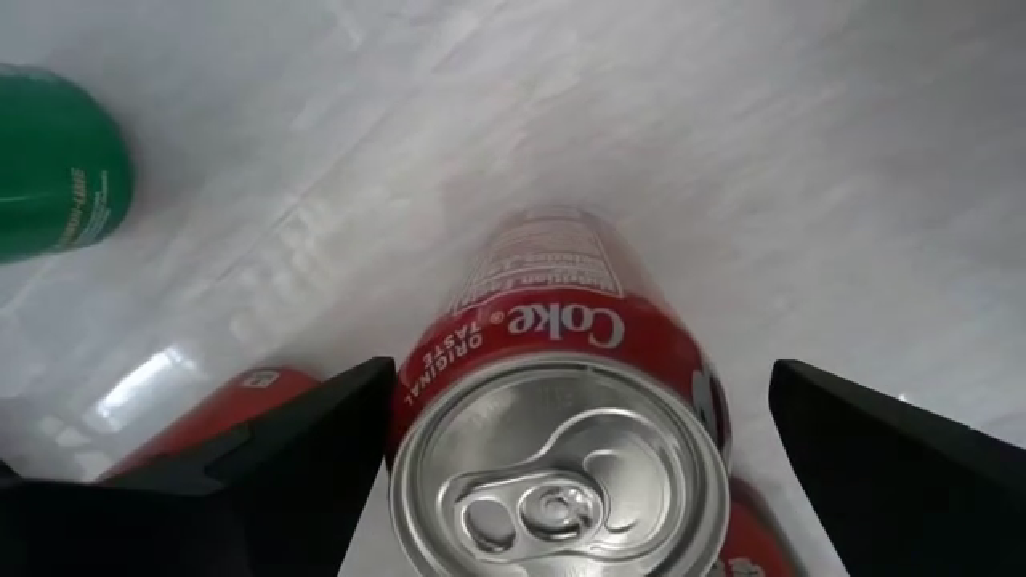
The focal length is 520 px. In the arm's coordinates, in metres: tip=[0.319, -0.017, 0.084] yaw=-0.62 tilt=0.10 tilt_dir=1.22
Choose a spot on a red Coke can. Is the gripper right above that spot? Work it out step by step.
Red Coke can: pixel (553, 465)
Spot straight below the gripper: (565, 384)
Gap right in the image: about -0.003 m
Gap up in the image: about -0.002 m
Image right, in the arm's axes = (cos(yaw), sin(yaw)) = (cos(-0.62), sin(-0.62)) = (0.814, -0.581)
Image up, in the arm's axes = (-sin(yaw), cos(yaw)) = (0.581, 0.814)
Move = gap right * image right + gap up * image up = -0.003 * (0.814, -0.581) + (-0.002) * (0.581, 0.814) = (-0.004, 0.000) m
Target = tip + move = (0.319, -0.017) + (-0.004, 0.000) = (0.315, -0.017) m
Distance to move = sqrt((-0.004)^2 + 0.000^2) = 0.004 m
Lined up (within 0.02 m)? 0.004 < 0.02, so yes
